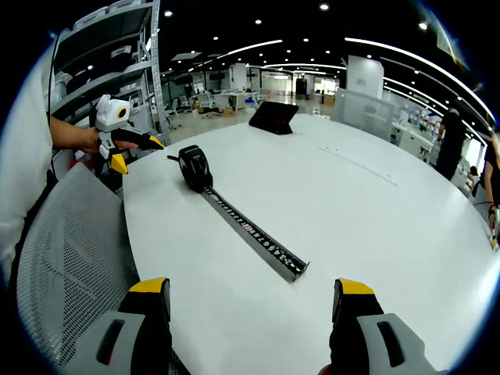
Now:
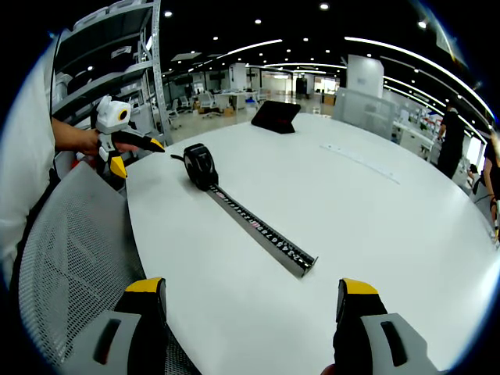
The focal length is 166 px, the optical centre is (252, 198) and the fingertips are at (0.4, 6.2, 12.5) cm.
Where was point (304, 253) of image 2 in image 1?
[296, 257]
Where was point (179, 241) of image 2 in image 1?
[172, 243]
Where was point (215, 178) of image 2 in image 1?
[209, 180]
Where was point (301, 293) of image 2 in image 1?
[294, 297]
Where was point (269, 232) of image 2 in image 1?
[261, 235]
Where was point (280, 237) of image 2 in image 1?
[272, 241]
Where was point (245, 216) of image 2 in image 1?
[238, 218]
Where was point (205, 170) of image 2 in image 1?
[199, 172]
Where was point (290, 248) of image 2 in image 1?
[282, 253]
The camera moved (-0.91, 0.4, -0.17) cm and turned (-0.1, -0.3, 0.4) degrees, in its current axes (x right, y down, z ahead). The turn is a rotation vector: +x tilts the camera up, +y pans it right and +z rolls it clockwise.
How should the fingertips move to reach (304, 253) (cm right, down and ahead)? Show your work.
Match in image 1: (296, 257)
Lens distortion: small
Without the rotation = (296, 257) rotated by (0.1, 0.3, -0.4) degrees = (297, 256)
Disparity in x = 297 − 304 = -7 px, too small to triangulate
Depth by eye ≈ 19.2 cm
Right of the camera ≈ 6.5 cm
Down from the camera ≈ 6.9 cm
Offset = (right, down, depth) − fingertips = (6.5, 6.9, 19.2) − (0.4, 6.2, 12.5) = (6.1, 0.7, 6.7) cm
Between the fingers? no
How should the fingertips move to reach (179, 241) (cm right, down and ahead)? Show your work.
Match in image 1: (172, 243)
Lens distortion: too large to triangulate
Depth by eye ≈ 22.4 cm
Right of the camera ≈ -10.9 cm
Down from the camera ≈ 6.4 cm
Offset = (right, down, depth) − fingertips = (-10.9, 6.4, 22.4) − (0.4, 6.2, 12.5) = (-11.3, 0.2, 9.9) cm
Between the fingers? no
